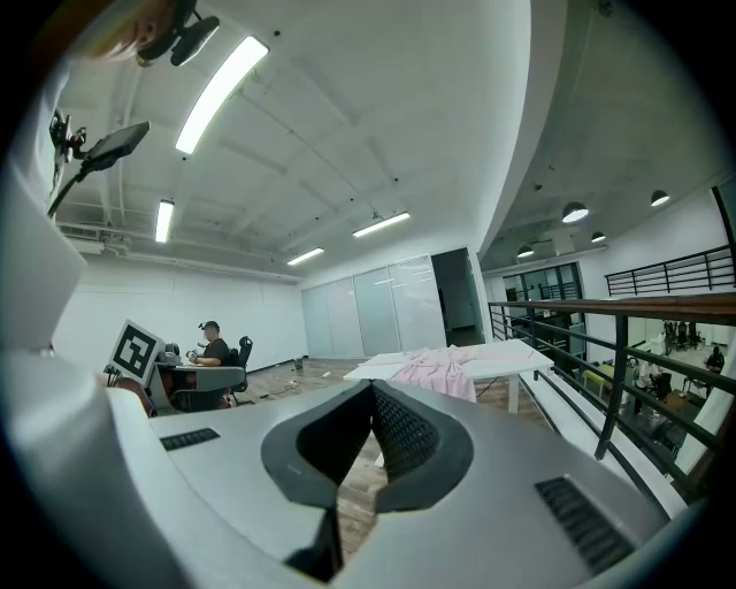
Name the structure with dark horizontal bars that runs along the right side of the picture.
A metal railing
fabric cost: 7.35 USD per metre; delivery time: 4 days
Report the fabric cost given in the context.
7.35 USD per metre
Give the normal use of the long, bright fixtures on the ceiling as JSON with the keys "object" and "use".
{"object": "ceiling light", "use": "lighting the room"}
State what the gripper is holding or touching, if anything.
The gripper doesn't appear to be holding or touching anything.
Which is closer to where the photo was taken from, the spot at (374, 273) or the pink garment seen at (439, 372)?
The pink garment seen at (439, 372) is nearer.
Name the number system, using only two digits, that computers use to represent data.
Binary
